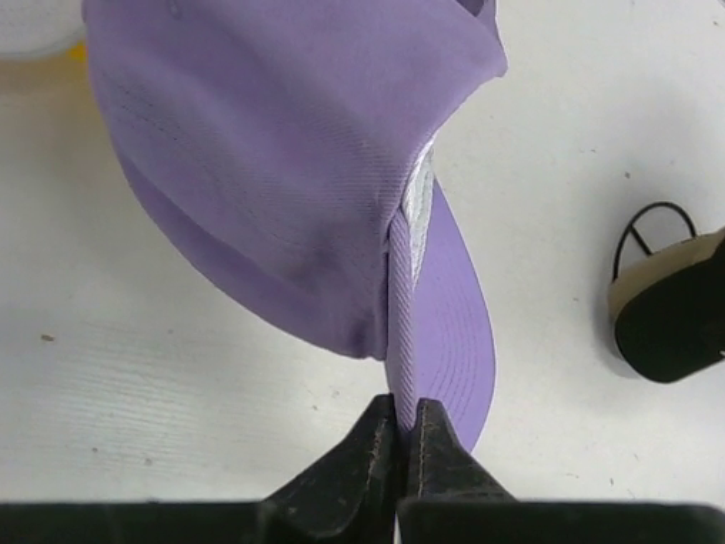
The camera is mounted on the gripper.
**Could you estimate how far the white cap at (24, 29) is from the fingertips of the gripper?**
About 26.9 centimeters

